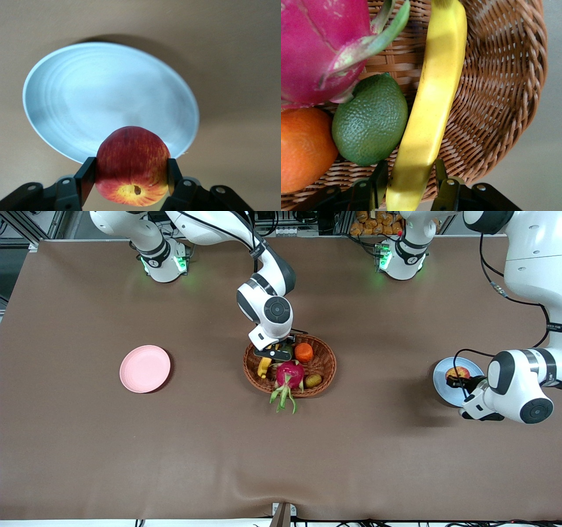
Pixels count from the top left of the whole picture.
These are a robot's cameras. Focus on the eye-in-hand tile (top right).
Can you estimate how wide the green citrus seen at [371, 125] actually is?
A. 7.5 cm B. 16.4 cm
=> A. 7.5 cm
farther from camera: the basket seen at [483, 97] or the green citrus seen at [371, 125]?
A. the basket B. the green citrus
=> A. the basket
